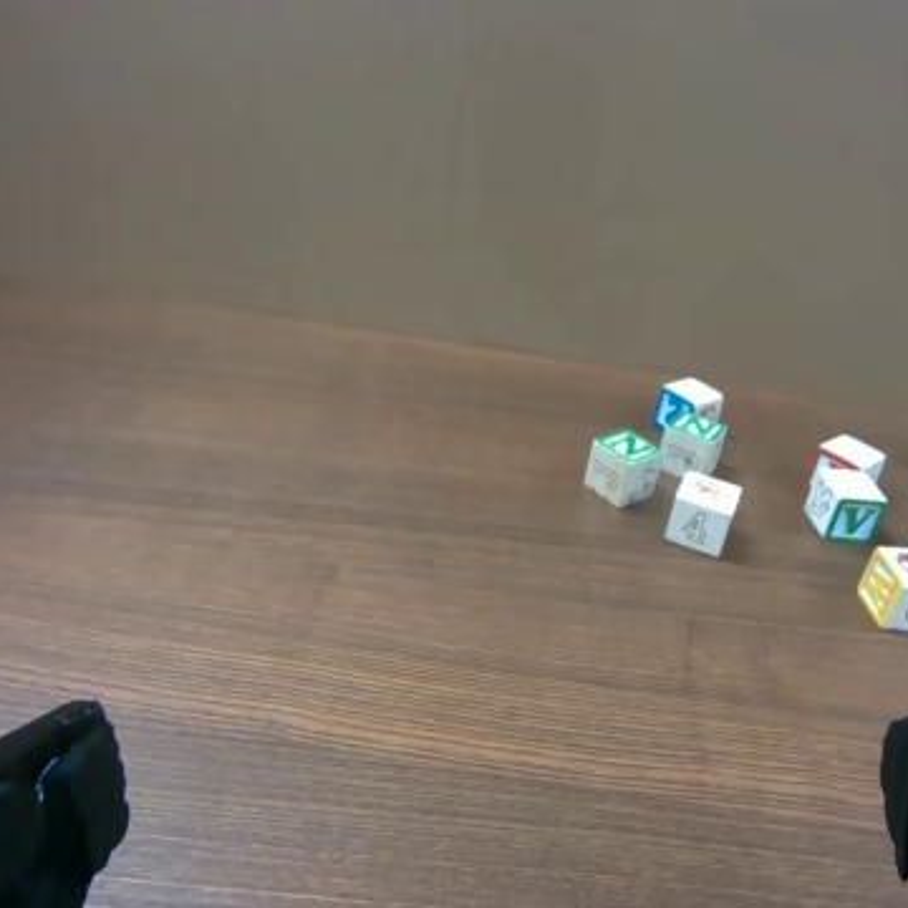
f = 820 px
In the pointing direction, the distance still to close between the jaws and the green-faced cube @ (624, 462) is 326 mm.
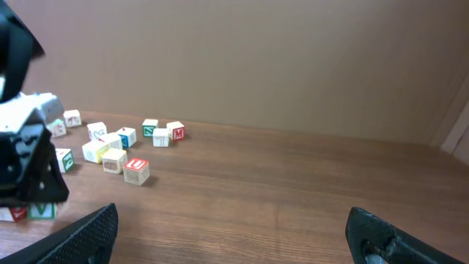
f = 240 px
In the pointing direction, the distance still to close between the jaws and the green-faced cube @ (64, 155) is 267 mm.
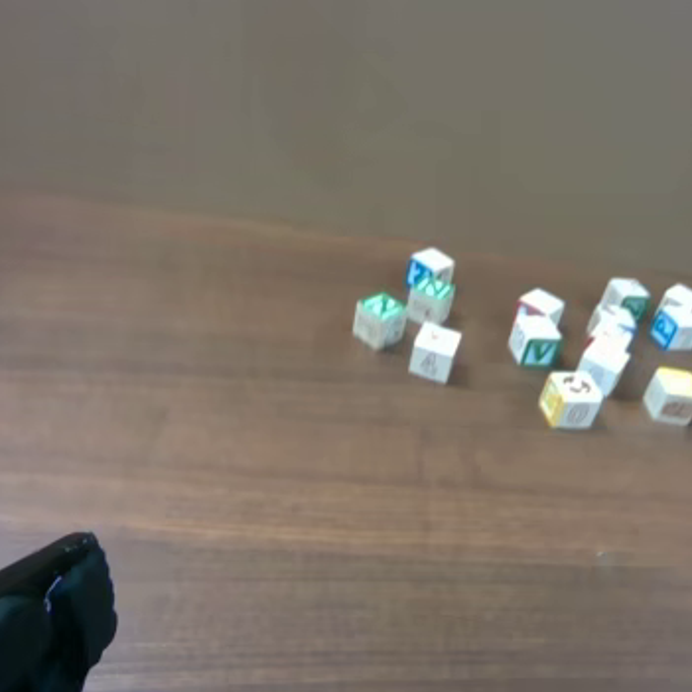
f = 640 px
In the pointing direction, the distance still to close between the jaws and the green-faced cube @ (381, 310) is 381 mm.
